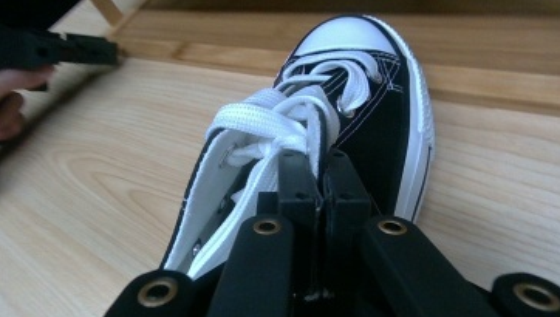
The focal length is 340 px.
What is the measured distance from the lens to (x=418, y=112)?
0.158 metres

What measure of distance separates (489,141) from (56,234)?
291 millimetres

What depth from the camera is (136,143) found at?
0.274m

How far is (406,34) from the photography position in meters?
0.243

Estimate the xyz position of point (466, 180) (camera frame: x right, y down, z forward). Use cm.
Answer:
(9.7, 1.1, 17.6)

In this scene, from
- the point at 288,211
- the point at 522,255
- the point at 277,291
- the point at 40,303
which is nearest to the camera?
the point at 277,291

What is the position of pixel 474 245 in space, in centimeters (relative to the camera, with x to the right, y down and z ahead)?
(9.1, 4.1, 15.7)

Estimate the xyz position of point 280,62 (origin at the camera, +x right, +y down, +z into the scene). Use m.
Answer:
(0.001, -0.074, 0.261)

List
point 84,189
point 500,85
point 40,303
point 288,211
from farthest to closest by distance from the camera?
point 84,189, point 40,303, point 500,85, point 288,211

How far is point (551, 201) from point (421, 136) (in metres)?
0.071

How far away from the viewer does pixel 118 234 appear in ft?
0.736

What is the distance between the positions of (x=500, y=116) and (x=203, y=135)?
19.4 centimetres

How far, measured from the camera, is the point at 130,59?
0.358 meters

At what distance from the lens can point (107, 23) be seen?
433 mm

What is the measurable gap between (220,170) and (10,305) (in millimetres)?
197

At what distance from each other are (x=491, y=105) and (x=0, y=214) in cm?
37.1

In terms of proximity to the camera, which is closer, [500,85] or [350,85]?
[350,85]

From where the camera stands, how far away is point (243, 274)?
0.192 feet

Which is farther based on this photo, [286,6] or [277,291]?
[286,6]

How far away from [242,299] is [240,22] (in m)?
0.314

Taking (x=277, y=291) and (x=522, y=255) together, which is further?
(x=522, y=255)

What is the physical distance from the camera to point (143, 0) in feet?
1.385

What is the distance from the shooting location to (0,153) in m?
0.330
